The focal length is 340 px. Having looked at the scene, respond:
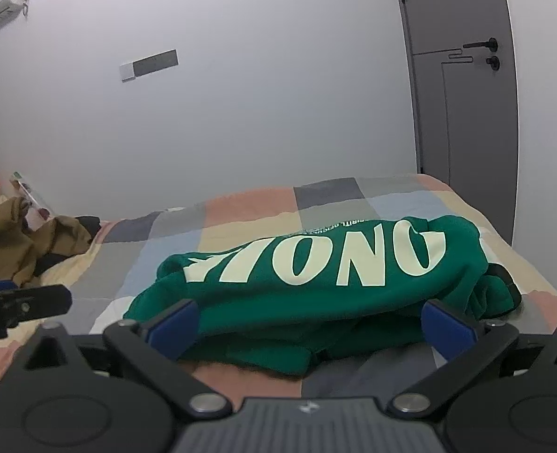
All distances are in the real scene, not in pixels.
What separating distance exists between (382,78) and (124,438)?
193.5 cm

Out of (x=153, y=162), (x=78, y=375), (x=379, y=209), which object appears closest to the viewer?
(x=78, y=375)

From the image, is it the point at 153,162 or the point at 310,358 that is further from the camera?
the point at 153,162

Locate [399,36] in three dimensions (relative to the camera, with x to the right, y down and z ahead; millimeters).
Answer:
(641, -1031, 1591)

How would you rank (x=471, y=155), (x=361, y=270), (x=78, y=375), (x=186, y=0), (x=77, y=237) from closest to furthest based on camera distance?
(x=78, y=375) < (x=361, y=270) < (x=77, y=237) < (x=471, y=155) < (x=186, y=0)

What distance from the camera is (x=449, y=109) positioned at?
53.43 inches

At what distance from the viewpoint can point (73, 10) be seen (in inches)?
57.91

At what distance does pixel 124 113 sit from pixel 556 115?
1.988m

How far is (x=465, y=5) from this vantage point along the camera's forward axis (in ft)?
3.157

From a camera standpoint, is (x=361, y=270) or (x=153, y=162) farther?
(x=153, y=162)

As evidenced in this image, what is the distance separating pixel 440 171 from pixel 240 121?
3.543ft

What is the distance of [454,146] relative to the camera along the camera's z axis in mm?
1393

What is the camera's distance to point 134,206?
6.461 feet

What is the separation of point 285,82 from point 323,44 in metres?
0.290

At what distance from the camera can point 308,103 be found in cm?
175.9

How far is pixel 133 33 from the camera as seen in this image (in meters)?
1.577

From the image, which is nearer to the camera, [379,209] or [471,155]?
[379,209]

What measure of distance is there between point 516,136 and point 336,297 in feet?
3.240

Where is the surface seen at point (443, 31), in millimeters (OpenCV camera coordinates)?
(693, -840, 1192)

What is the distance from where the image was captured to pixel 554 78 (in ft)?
2.138

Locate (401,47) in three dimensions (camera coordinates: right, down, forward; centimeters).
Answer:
(65.2, -97.8, 161.5)

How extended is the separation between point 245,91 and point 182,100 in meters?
0.351

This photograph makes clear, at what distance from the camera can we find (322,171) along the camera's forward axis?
190.4 cm
